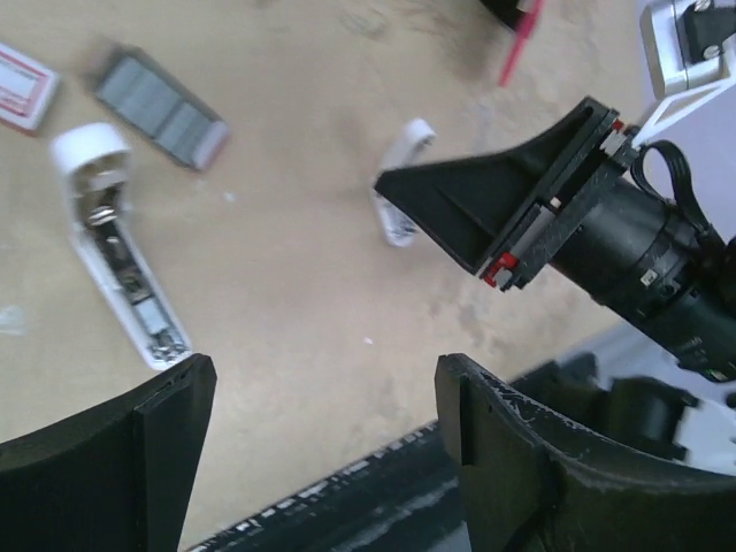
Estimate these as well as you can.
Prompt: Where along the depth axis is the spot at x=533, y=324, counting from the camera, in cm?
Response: Roughly 55.4 centimeters

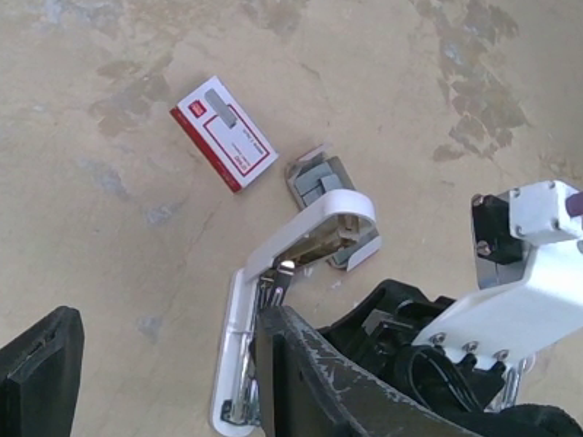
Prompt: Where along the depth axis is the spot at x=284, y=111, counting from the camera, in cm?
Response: Roughly 44.6 centimeters

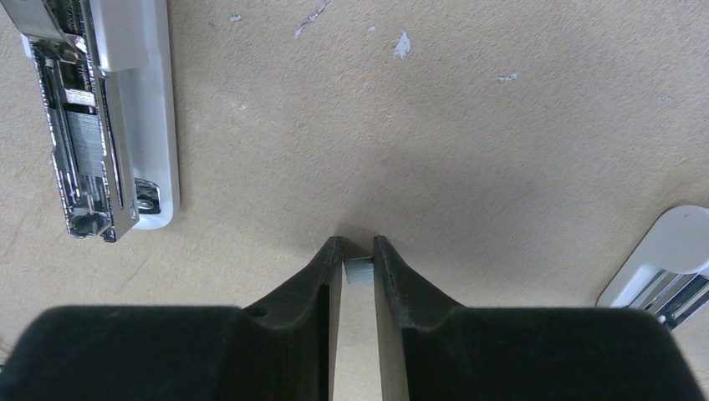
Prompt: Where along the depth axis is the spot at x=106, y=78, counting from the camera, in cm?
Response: Roughly 9.7 centimeters

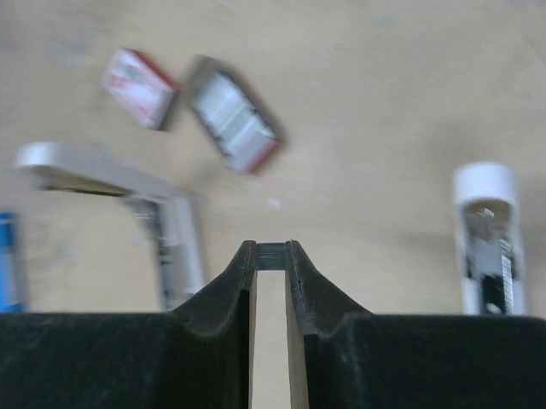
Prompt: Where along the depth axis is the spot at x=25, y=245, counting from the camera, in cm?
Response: Roughly 42.2 centimeters

